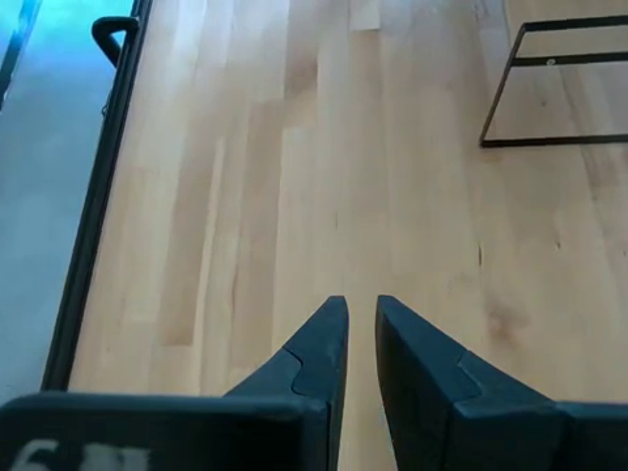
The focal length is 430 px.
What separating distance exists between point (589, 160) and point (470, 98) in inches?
6.55

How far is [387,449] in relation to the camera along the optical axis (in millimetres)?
421

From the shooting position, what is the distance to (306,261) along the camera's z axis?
0.511m

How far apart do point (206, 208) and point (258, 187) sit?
0.074 m

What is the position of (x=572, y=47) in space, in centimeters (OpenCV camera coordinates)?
(23.7, -17.2, 38.3)

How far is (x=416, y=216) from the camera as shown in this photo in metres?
0.513

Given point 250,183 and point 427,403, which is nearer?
point 427,403

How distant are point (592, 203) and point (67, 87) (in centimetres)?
210.4

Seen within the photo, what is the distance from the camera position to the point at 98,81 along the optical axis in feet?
6.176

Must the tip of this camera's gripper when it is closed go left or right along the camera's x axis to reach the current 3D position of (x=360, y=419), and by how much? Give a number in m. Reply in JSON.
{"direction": "right", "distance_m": 0.037}

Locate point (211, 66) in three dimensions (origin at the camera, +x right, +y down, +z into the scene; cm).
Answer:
(-15.8, -26.1, 65.5)

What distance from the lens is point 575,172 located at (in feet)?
1.663

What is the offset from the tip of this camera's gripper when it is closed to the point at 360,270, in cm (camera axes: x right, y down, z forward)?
(4.3, 2.1, 38.8)

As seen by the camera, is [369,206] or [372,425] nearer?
[372,425]

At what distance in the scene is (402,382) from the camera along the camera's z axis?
0.080 m

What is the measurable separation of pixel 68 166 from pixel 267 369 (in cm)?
194.3

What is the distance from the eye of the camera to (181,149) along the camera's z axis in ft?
1.973

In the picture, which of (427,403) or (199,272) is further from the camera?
(199,272)

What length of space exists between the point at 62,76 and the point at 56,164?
485mm

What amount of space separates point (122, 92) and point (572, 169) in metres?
0.634

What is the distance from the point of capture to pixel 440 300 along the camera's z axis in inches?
18.53

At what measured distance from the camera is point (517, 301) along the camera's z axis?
1.502 feet

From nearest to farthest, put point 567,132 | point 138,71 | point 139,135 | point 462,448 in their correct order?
point 462,448, point 567,132, point 139,135, point 138,71

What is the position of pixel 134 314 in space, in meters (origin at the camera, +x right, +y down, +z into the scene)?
(-0.219, 0.097, 0.515)

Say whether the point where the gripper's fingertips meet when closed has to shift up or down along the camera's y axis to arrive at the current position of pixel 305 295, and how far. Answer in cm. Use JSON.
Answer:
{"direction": "down", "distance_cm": 4.9}

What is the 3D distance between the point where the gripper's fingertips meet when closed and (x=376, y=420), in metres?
0.370

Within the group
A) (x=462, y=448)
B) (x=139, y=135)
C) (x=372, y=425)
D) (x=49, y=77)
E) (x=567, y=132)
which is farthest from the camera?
(x=49, y=77)
